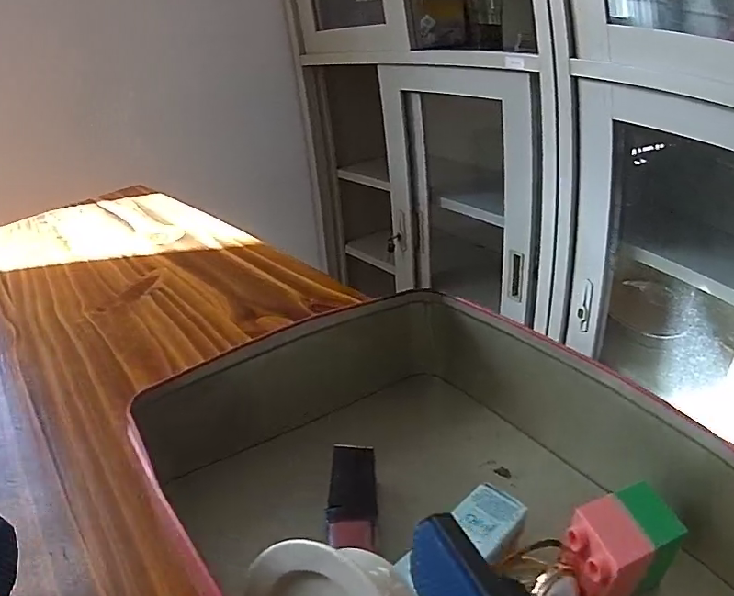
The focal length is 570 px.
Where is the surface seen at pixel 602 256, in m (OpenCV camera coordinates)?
(0.431, -0.083, 0.966)

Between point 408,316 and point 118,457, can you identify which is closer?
point 118,457

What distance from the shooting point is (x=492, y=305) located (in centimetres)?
133.2

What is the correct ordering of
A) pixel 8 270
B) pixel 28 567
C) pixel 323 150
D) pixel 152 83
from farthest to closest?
pixel 323 150
pixel 152 83
pixel 8 270
pixel 28 567

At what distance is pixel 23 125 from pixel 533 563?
4.462 feet

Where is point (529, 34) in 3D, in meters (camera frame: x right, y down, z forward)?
(0.372, -0.550, 1.076)

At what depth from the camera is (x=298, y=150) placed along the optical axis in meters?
1.591

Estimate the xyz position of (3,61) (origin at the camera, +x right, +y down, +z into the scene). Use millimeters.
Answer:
(-797, -595, 1046)

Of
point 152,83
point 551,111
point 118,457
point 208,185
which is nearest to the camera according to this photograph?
point 118,457

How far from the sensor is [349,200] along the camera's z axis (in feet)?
5.559

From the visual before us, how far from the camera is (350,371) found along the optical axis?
0.299 metres

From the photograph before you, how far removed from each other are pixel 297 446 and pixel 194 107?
1298 millimetres

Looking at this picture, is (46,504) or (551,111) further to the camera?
(551,111)

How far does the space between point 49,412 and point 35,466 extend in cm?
5.3

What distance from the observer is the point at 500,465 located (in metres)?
0.261

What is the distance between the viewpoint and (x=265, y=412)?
271 mm

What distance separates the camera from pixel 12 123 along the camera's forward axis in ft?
3.615

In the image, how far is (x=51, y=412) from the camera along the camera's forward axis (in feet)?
0.998

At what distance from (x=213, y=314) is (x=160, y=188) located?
1086mm

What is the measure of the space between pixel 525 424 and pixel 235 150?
4.430ft

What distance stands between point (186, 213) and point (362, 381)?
44.7 centimetres

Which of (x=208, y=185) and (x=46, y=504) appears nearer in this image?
(x=46, y=504)

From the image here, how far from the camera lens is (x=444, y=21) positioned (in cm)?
119.3
